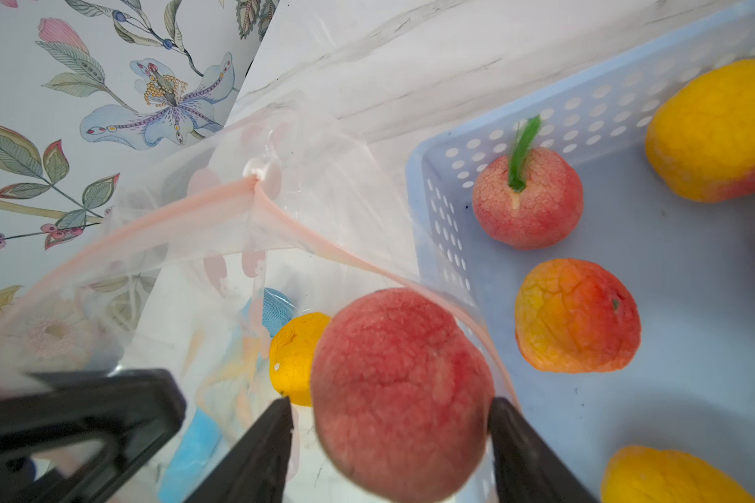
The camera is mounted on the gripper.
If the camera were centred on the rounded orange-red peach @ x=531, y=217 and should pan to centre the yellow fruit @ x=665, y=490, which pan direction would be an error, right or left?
Left.
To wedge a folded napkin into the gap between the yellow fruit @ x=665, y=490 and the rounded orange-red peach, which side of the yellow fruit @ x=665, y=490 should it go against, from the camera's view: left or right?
Left.
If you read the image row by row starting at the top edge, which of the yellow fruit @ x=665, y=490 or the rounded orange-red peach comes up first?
The rounded orange-red peach.
